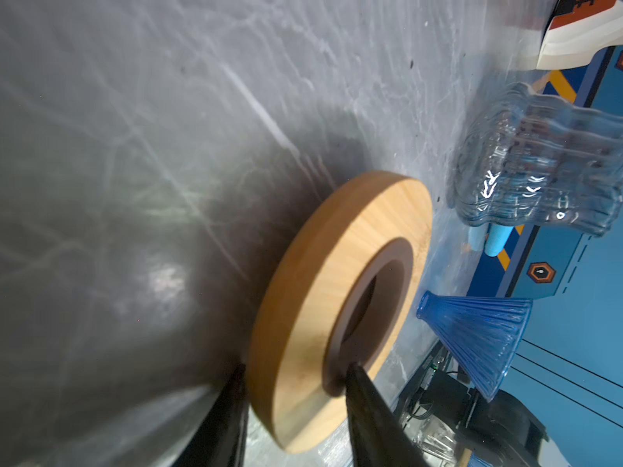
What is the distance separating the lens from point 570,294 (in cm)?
57.7

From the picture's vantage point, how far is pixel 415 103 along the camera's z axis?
0.428 ft

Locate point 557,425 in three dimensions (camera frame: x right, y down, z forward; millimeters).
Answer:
(547, 402, 624)

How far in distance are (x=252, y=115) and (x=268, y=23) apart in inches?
0.78

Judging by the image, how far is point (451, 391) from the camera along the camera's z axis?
0.43m

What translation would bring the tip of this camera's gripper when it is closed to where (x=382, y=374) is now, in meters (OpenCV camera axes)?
(0.074, 0.080, 0.168)

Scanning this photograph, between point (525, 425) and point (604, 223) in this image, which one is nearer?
point (604, 223)

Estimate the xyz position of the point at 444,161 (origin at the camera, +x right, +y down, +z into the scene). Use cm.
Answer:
(9.6, -4.9, 19.4)

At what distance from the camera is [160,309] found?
0.06 m

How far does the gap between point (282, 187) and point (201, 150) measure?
0.03 meters

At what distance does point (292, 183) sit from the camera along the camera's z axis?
8.4cm

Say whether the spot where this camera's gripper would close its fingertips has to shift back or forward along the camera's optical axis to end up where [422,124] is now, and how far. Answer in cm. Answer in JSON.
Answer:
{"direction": "forward", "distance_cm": 5.1}

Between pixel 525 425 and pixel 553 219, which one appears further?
pixel 525 425

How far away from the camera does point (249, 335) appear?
0.302 ft

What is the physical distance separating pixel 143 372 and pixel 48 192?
0.152 feet

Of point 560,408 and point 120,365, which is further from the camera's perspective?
point 560,408

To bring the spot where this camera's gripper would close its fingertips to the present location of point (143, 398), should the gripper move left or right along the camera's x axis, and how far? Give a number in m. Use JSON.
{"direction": "left", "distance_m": 0.039}

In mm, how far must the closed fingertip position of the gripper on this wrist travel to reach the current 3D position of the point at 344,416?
31

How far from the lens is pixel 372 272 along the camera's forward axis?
83mm

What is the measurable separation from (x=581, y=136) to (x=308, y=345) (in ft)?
0.72

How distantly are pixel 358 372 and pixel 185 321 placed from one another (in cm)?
5.7

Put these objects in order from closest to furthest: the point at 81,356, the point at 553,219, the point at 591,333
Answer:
1. the point at 81,356
2. the point at 553,219
3. the point at 591,333

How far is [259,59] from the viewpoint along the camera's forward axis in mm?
62

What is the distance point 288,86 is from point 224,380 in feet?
0.30

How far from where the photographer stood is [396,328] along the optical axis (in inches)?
5.22

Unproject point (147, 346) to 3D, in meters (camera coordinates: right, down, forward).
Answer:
(-0.041, 0.026, 0.064)

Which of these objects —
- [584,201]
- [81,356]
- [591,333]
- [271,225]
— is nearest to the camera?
[81,356]
